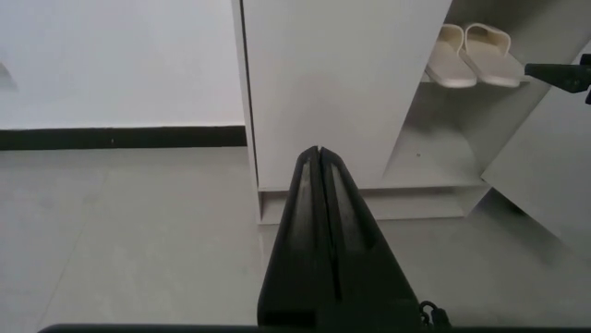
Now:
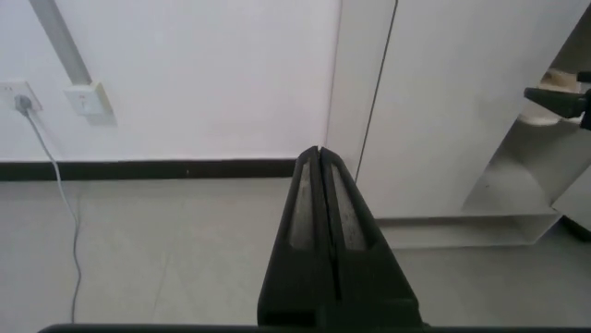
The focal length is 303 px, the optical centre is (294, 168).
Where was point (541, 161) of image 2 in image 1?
[477, 128]
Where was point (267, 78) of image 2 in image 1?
[171, 35]
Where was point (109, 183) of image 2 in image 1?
[26, 153]
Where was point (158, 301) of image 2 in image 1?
[62, 275]
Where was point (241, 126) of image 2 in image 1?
[155, 90]
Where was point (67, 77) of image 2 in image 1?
out of view
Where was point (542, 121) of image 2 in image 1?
[456, 81]
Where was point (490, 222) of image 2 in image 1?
[426, 193]
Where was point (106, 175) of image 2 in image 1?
[20, 144]
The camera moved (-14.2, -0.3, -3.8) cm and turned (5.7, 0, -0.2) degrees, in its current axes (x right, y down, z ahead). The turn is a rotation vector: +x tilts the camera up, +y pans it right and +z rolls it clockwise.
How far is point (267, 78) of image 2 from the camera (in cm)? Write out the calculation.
Same point in image 1: (171, 35)
Lens distortion: small
Without the rotation = (171, 35) rotated by (-5.7, 0, 0.2) degrees = (176, 69)
Disparity in x = 176 - 267 = -91 px
Pixels from centre = 176 - 294 = -118 px
Depth = (focal length * move right - pixels from centre * move ahead) / disparity = (303 * (-14.2) - (-118) * (-3.8)) / (-91) = (-4302.6 - 448.4) / (-91) = -4751 / (-91) = 52.2 cm
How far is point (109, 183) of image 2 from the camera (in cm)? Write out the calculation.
Same point in image 1: (26, 153)
Lens distortion: small
Without the rotation = (26, 153) rotated by (-5.7, 0, 0.2) degrees = (26, 182)
Disparity in x = 26 - 109 = -83 px
Pixels from centre = 26 - 294 = -268 px
Depth = (focal length * move right - pixels from centre * move ahead) / disparity = (303 * (-14.2) - (-268) * (-3.8)) / (-83) = (-4302.6 - 1018.4) / (-83) = -5321 / (-83) = 64.1 cm
